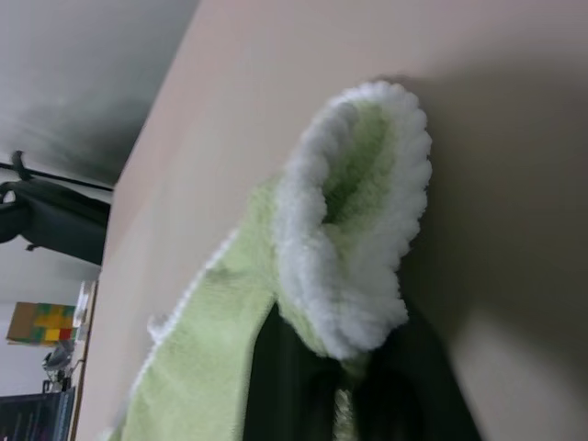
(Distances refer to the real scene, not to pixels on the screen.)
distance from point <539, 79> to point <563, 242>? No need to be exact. Best guess: 0.04 meters.
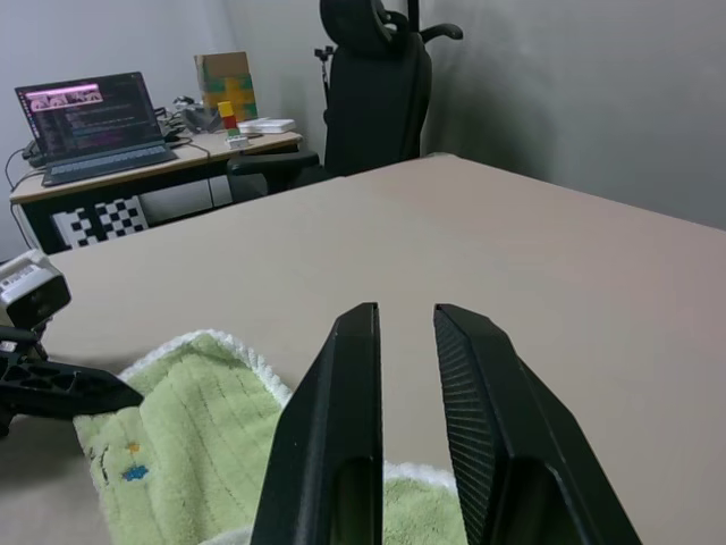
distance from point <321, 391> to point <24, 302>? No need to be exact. Best guess: 0.29 meters.
